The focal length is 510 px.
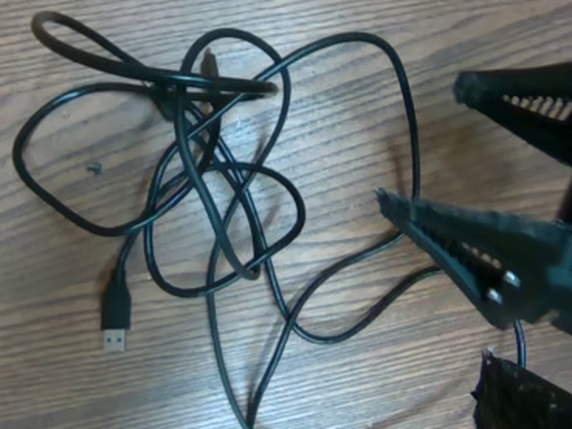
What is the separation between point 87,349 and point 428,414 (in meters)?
0.230

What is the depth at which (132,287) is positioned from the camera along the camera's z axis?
30.5 centimetres

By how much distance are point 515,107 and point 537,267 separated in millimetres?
113

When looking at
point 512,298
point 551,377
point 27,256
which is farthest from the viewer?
point 551,377

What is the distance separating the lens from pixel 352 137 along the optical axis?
32.8 centimetres

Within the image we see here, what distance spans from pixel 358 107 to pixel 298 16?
0.226 feet

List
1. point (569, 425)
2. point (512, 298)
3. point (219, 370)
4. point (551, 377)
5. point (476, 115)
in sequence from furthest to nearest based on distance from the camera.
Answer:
1. point (551, 377)
2. point (476, 115)
3. point (219, 370)
4. point (512, 298)
5. point (569, 425)

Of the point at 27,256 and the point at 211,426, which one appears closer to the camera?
the point at 27,256

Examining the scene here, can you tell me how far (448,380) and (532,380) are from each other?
0.290 meters

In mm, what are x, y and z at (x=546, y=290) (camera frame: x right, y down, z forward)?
(97, 28, 199)

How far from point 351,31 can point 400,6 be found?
0.038m

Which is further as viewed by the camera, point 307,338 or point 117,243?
point 307,338

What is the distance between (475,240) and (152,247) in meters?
0.184

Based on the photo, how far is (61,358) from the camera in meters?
0.299

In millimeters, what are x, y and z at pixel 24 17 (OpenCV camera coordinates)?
(-154, -116, 280)

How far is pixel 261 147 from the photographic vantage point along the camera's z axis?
31.6 centimetres

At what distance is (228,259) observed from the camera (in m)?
0.316

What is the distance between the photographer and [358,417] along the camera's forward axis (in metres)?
0.344

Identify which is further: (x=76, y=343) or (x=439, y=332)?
(x=439, y=332)

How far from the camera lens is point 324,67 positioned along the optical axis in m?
0.320

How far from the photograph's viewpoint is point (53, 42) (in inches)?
11.18

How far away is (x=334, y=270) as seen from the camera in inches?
12.98

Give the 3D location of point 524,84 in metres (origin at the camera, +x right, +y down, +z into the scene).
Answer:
(0.115, -0.064, 0.254)
